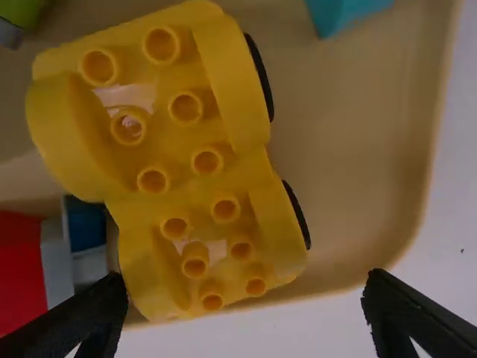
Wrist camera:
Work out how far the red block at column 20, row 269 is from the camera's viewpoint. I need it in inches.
3.7 inches
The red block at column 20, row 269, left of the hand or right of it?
left
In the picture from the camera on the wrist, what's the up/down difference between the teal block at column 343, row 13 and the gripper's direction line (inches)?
3.1 inches up
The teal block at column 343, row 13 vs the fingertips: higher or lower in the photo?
higher
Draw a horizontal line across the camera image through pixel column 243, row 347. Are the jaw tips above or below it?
above
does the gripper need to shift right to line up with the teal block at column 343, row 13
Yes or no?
yes
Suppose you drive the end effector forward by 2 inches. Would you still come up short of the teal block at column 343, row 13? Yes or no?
no
